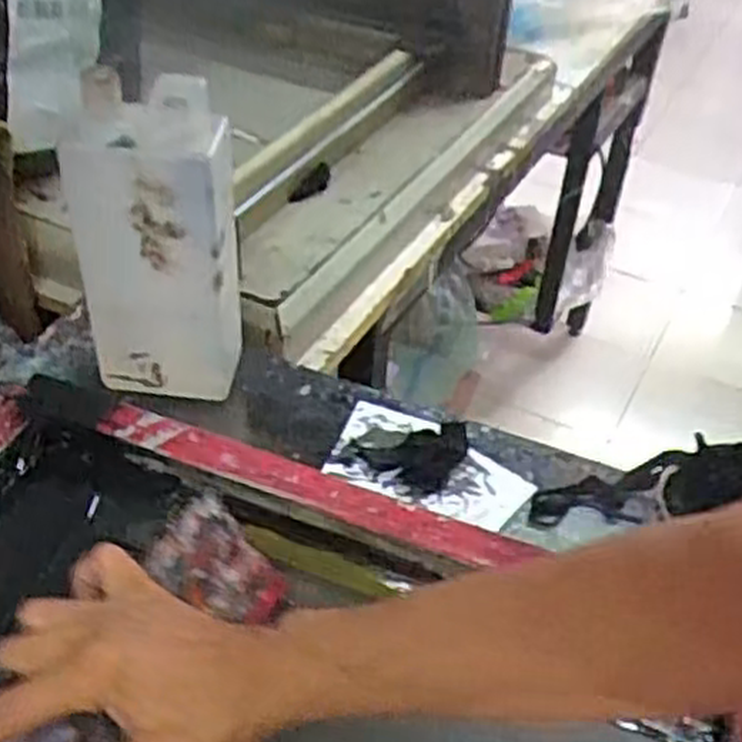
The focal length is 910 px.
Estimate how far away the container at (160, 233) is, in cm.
59.5
